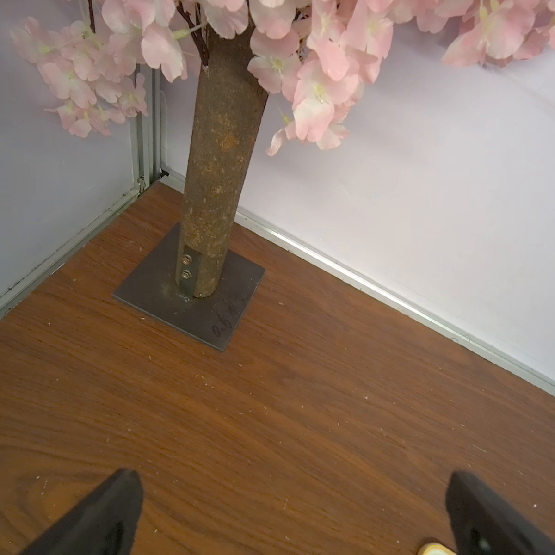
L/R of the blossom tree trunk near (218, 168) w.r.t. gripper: left
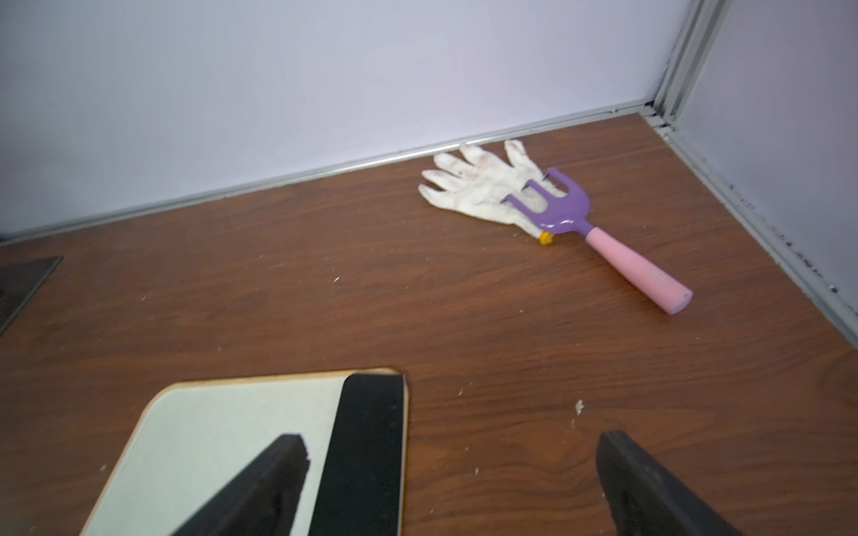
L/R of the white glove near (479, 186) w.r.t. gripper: right
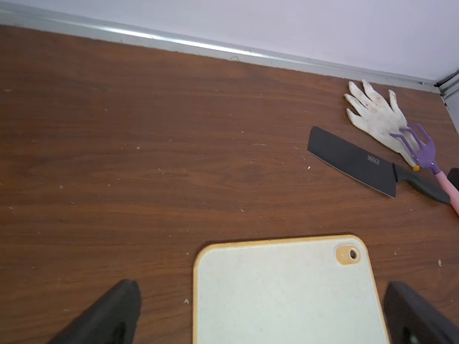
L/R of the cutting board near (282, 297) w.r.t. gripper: right
